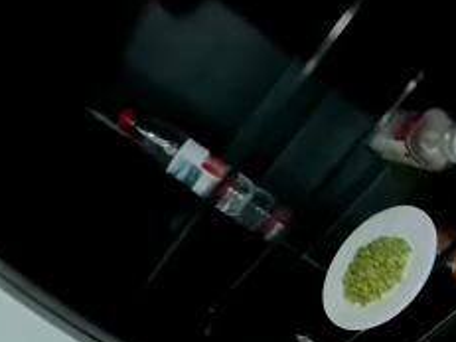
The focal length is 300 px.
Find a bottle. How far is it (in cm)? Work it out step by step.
Location: (186, 159)
Opposite edges: (120, 113), (220, 184)
Span in the image = √((220 - 120)² + (184 - 113)²) = 123 px
Actual span ≈ 18.0 cm
Distance = focal length · actual span / span in the image = 300 · 18.0 / 123 = 43.9 cm
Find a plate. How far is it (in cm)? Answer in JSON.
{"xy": [401, 222], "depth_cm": 30.4}
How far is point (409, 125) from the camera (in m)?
0.30
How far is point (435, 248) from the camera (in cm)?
24.2
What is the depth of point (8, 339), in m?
0.62
